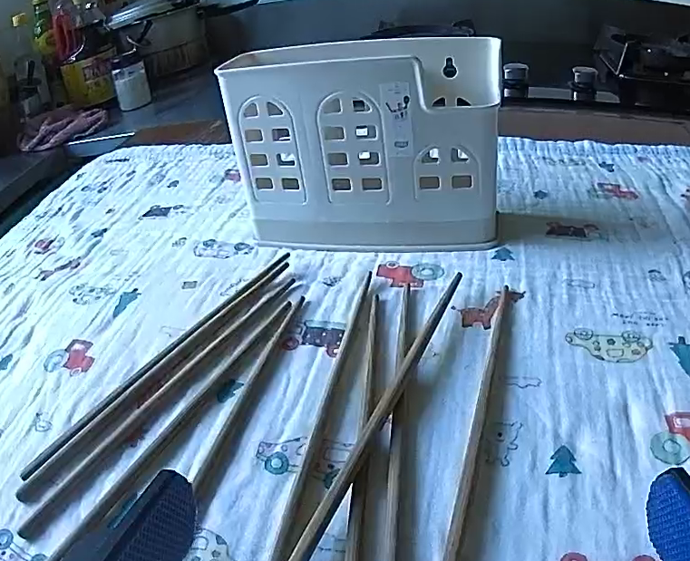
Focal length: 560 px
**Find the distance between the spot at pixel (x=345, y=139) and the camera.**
Approximately 37.0 cm.

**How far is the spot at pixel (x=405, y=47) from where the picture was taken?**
About 38.1 cm.

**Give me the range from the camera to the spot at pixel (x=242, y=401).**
Somewhere near 29.3 cm.

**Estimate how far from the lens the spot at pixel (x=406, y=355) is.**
It's about 29.6 cm away.

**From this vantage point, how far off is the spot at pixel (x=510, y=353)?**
The camera is 30.0 cm from the spot at pixel (x=510, y=353).

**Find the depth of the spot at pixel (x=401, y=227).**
It's roughly 40.0 cm from the lens.

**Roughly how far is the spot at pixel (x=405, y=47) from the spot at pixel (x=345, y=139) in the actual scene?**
About 8.6 cm.

